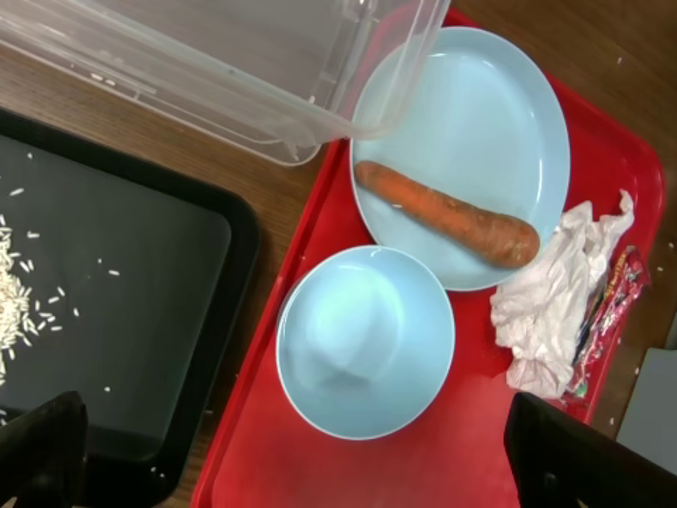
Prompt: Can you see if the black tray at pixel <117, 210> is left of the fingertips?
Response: yep

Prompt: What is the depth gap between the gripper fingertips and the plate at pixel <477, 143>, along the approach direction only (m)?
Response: 0.275

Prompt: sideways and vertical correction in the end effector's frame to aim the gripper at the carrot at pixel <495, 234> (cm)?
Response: right 13.4 and down 5.4

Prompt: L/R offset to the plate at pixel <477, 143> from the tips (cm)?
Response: right 13.2

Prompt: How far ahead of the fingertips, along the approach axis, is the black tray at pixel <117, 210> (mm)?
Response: 187

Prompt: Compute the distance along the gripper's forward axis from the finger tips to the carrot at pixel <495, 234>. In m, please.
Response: 0.218

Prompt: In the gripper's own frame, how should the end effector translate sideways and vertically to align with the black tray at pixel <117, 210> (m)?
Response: left 0.110 and down 0.025

